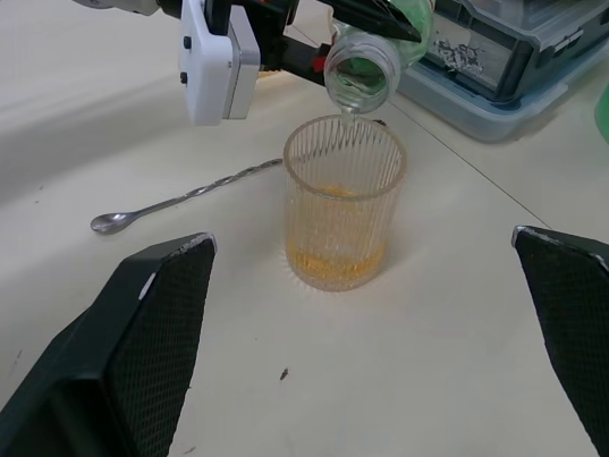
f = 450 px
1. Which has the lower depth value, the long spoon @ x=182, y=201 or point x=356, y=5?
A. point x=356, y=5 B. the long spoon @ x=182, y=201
A.
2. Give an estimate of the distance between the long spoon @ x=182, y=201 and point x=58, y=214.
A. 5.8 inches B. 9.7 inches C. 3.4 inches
C.
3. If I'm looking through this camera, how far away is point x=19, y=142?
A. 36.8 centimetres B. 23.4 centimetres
A.
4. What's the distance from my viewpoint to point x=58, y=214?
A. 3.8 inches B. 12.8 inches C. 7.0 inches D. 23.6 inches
B.
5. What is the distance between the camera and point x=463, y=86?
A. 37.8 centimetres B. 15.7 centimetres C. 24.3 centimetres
A.
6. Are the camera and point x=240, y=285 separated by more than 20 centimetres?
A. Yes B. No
A.
